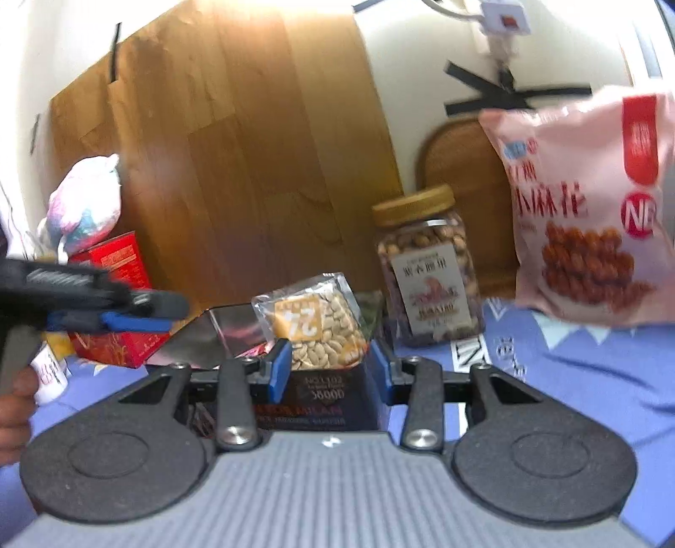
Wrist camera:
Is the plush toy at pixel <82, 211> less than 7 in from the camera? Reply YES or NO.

NO

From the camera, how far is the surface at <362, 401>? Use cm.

19.2 cm

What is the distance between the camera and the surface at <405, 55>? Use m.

0.303 m

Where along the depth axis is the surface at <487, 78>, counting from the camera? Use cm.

29.0 cm

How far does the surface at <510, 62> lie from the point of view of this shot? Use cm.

27.4 cm

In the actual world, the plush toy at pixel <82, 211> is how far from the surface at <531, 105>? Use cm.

61.2 cm

